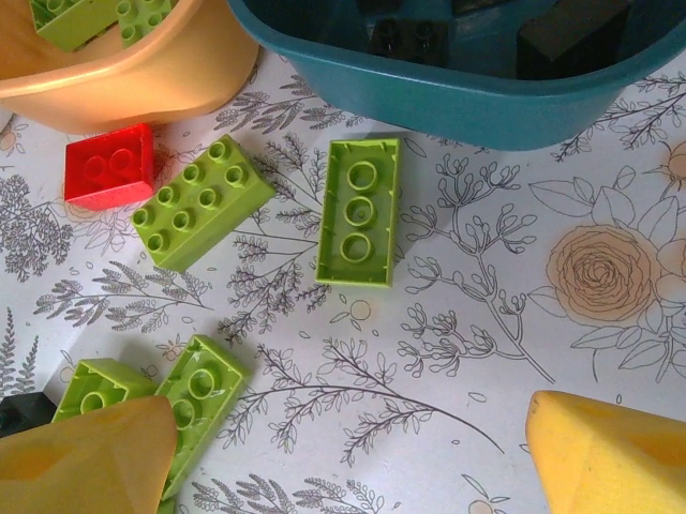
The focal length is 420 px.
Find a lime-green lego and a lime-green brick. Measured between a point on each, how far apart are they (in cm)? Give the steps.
Lime-green lego: pixel (220, 190), depth ≈ 19.0 cm
Lime-green brick: pixel (206, 382), depth ≈ 18.6 cm
Gap across the image ≈ 8.7 cm
Depth gap = 19.0 - 18.6 = 0.4 cm
Distance = √(gap across the image² + depth gap²) = √(8.7² + 0.4²) = 8.7 cm
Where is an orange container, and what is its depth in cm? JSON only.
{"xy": [187, 69], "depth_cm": 17.9}
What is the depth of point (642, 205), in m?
0.163
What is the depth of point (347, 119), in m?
0.203
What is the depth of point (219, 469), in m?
0.186
